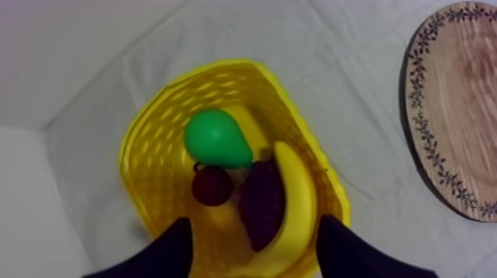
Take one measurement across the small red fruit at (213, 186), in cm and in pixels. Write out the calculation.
True size ≈ 5.2 cm
Endpoints: (191, 186), (233, 186)
Apparent size = 233 − 191 = 42 px
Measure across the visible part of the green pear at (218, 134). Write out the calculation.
True size ≈ 6.4 cm
Endpoints: (218, 109), (218, 165)
Apparent size = 165 − 109 = 56 px
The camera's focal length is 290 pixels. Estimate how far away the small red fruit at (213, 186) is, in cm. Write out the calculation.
Distance = focal length × true size / apparent size = 290 × 5.2 / 42 = 35.9 cm
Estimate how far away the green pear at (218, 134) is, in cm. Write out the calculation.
Distance = focal length × true size / apparent size = 290 × 6.4 / 56 = 33.1 cm
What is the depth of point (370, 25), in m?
0.342
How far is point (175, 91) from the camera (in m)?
0.298
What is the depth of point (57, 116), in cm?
45.7
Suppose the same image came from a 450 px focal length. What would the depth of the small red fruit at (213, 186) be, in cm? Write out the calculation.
Distance = focal length × true size / apparent size = 450 × 5.2 / 42 = 55.7 cm
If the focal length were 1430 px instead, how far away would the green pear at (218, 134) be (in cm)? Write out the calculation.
Distance = focal length × true size / apparent size = 1430 × 6.4 / 56 = 163.4 cm
